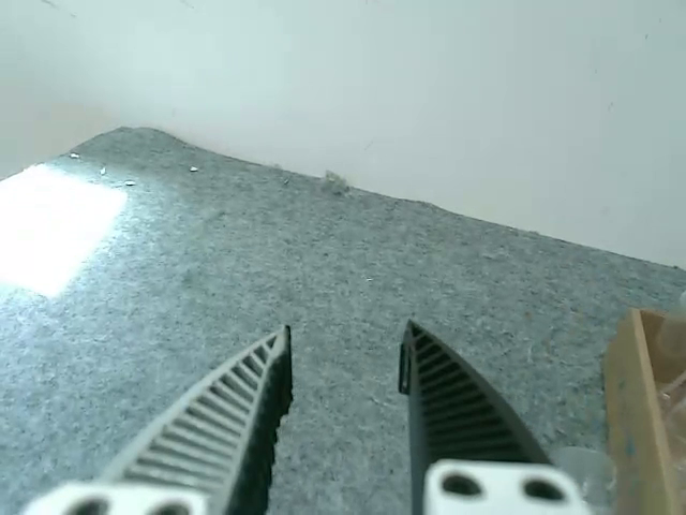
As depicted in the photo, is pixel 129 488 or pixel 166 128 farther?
pixel 166 128

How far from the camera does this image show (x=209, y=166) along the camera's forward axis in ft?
1.765

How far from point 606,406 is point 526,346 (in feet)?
0.202

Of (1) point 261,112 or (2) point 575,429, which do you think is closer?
(2) point 575,429

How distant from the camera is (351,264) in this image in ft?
1.351

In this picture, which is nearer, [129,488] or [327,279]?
[129,488]

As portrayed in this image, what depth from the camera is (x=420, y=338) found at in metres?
0.123

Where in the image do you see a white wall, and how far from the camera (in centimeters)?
(429,97), 44.9 centimeters

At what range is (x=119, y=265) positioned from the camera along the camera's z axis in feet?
1.262

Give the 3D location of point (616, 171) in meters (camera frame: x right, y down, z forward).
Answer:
(0.241, -0.077, 0.426)

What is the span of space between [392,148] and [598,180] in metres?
0.191

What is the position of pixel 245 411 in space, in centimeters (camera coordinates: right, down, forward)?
(-1.9, 3.0, 9.5)

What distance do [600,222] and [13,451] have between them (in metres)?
0.479

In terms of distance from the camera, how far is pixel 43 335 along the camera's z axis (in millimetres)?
319

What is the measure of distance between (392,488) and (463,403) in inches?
7.13

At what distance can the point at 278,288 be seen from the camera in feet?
1.244

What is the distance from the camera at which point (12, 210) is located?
43.4cm

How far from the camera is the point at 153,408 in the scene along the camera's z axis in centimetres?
28.1
